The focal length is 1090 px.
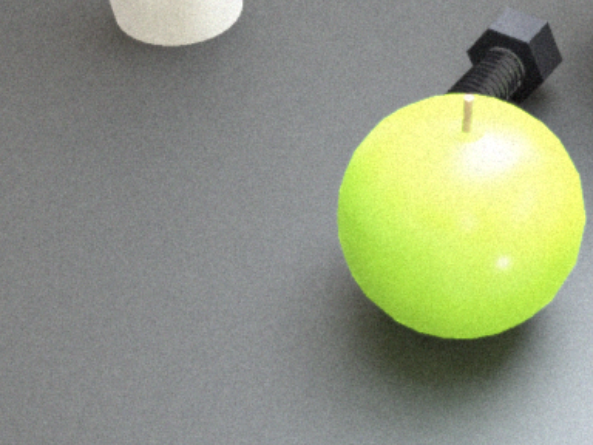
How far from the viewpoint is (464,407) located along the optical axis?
275 mm

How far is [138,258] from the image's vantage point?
1.041ft

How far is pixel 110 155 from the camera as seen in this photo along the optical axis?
34.9cm

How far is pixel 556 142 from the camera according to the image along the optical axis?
270 mm

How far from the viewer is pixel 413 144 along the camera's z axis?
0.260 meters

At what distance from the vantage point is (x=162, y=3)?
1.225 feet

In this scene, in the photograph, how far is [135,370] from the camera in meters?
0.290
